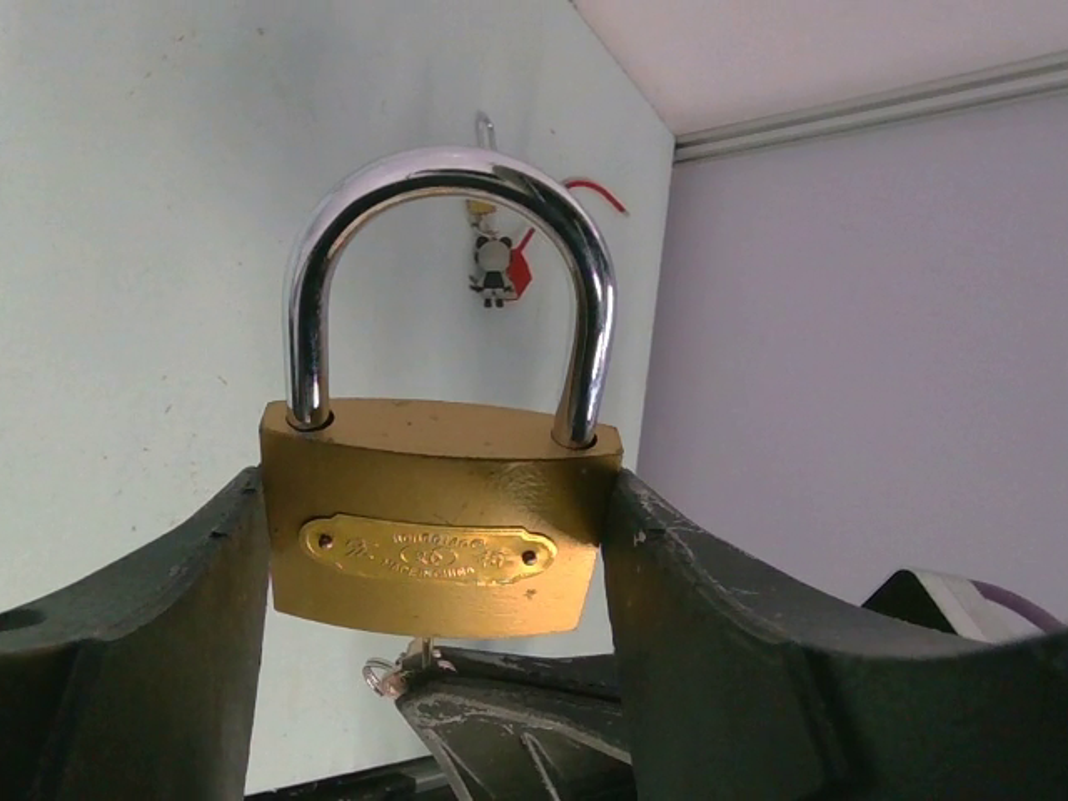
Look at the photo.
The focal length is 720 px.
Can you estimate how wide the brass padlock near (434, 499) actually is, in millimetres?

55 millimetres

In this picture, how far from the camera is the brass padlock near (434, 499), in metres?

0.131 metres

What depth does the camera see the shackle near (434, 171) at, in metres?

0.105 metres

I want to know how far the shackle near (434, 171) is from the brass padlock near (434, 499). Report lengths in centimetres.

5.8 centimetres

